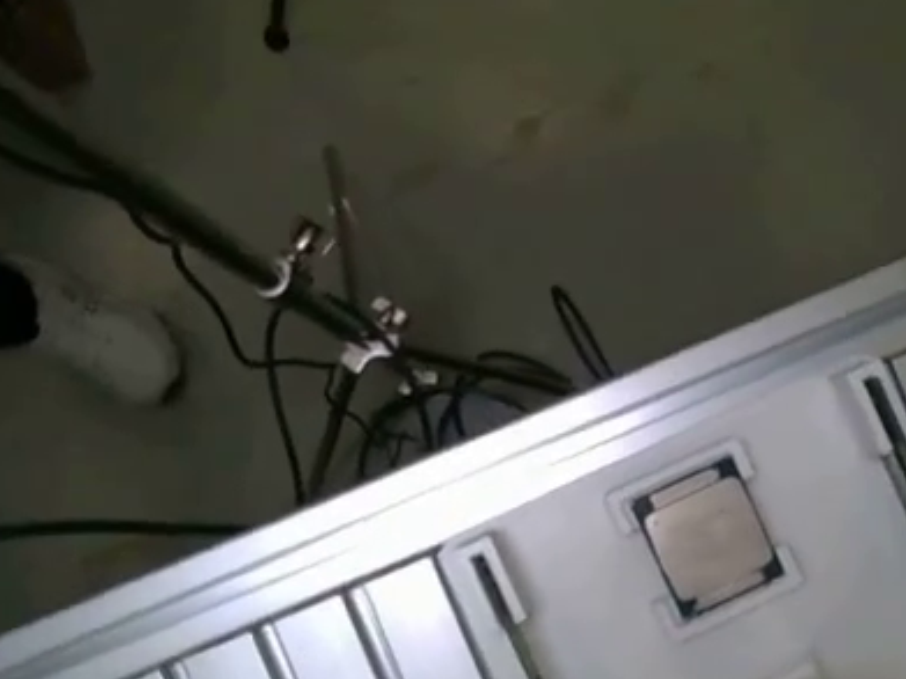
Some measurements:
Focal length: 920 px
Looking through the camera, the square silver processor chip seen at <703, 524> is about 358 millimetres away.
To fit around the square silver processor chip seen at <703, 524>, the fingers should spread 44 millimetres.
